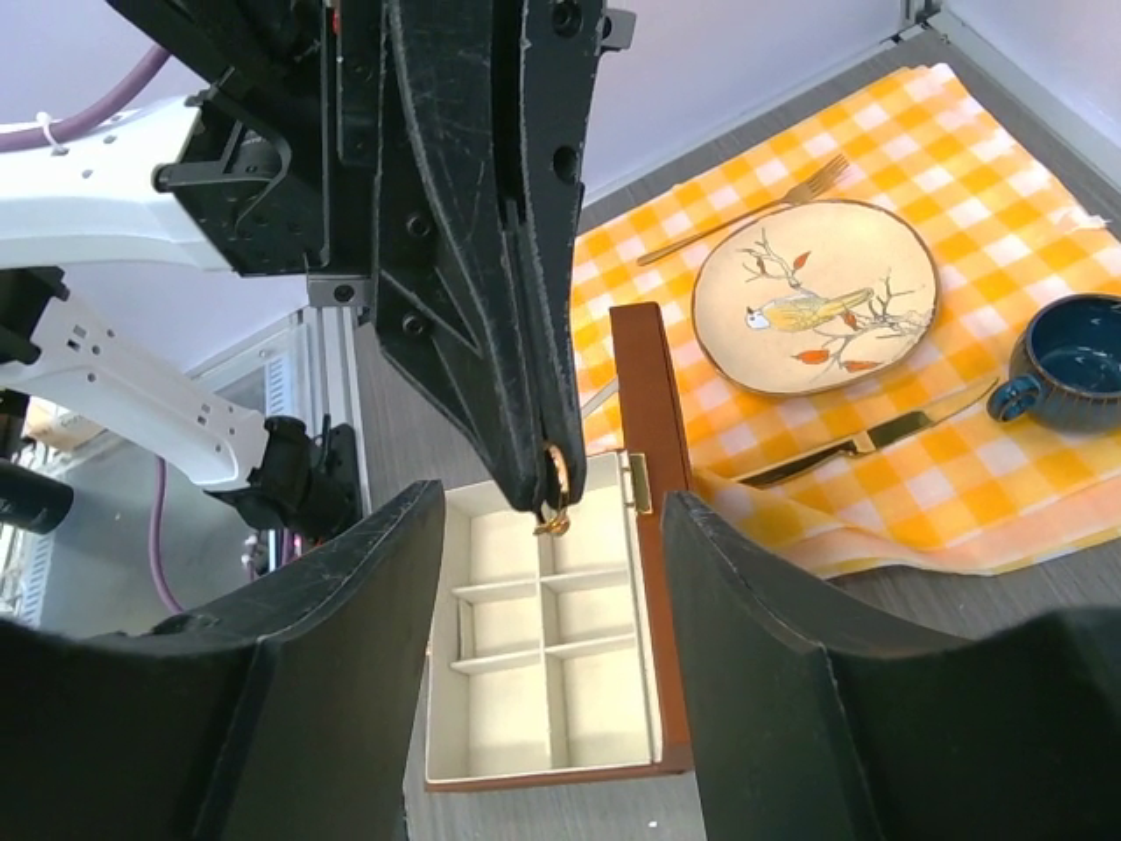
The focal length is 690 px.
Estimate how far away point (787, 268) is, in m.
0.611
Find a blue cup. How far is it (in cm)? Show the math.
Position in the image: (1041, 381)
Edge pixels: (1053, 302), (1053, 428)
Apparent size = 428 − 302 = 126 px
Physical size ≈ 8.5 cm
Depth = focal length × physical size / apparent size = 690 × 8.5 / 126 = 46.5 cm
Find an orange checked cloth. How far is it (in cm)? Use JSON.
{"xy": [974, 494], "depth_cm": 47.2}
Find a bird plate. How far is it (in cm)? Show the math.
Position in the image: (815, 296)
Edge pixels: (697, 336), (930, 258)
Apparent size = √((930 − 697)² + (336 − 258)²) = 246 px
Physical size ≈ 19.6 cm
Depth = focal length × physical size / apparent size = 690 × 19.6 / 246 = 55.0 cm
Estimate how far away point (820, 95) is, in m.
0.701
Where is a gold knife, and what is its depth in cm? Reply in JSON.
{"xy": [901, 428], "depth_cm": 51.4}
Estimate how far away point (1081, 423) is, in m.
0.446
